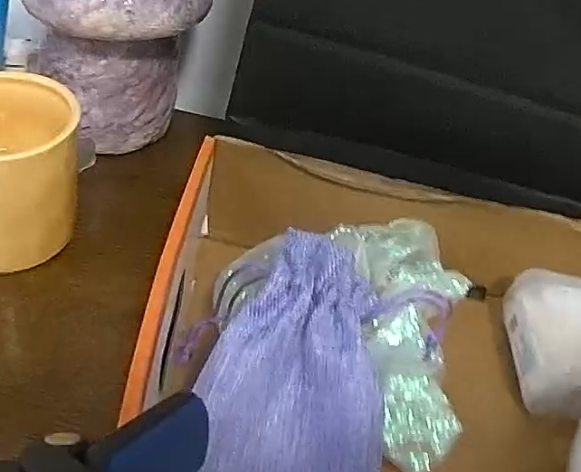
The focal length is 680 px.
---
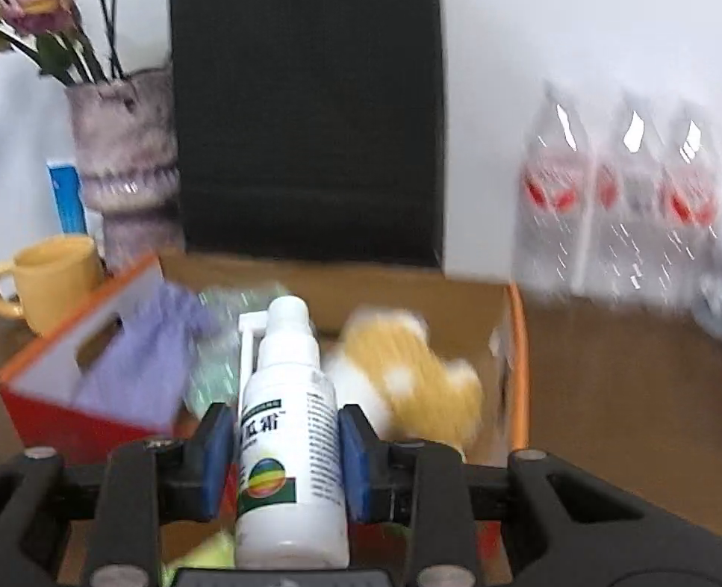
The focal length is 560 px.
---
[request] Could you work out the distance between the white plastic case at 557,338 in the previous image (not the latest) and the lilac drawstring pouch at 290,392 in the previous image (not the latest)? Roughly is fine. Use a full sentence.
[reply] The vector from the white plastic case at 557,338 in the previous image (not the latest) to the lilac drawstring pouch at 290,392 in the previous image (not the latest) has a length of 164 millimeters.
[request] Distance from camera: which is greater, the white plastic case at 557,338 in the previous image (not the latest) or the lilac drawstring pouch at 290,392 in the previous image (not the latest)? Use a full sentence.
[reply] Measured from the camera, the farther of the white plastic case at 557,338 in the previous image (not the latest) and the lilac drawstring pouch at 290,392 in the previous image (not the latest) is the white plastic case.
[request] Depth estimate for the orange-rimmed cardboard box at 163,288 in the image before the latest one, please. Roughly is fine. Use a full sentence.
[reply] The distance from the camera to the orange-rimmed cardboard box at 163,288 in the image before the latest one is 274 millimeters.
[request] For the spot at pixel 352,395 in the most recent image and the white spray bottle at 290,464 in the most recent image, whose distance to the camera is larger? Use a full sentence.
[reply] Looking at the spot at pixel 352,395 in the most recent image and the white spray bottle at 290,464 in the most recent image, the one further back is the spot at pixel 352,395 in the most recent image.
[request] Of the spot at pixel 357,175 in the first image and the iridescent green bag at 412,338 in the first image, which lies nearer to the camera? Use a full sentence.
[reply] Measured from the camera, the closer of the spot at pixel 357,175 in the first image and the iridescent green bag at 412,338 in the first image is the iridescent green bag at 412,338 in the first image.
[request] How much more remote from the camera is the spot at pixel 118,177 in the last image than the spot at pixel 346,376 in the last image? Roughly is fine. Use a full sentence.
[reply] Subtracting the depth of the spot at pixel 346,376 in the last image from that of the spot at pixel 118,177 in the last image gives 209 millimeters.
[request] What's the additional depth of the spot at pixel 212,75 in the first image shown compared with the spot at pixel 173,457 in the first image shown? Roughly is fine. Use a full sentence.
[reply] From the camera, the spot at pixel 212,75 in the first image shown is more distant than the spot at pixel 173,457 in the first image shown by 398 millimeters.
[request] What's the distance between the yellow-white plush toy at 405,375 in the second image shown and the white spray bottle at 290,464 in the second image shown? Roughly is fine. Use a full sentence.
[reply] A string stretched from the yellow-white plush toy at 405,375 in the second image shown to the white spray bottle at 290,464 in the second image shown would measure 213 millimeters.
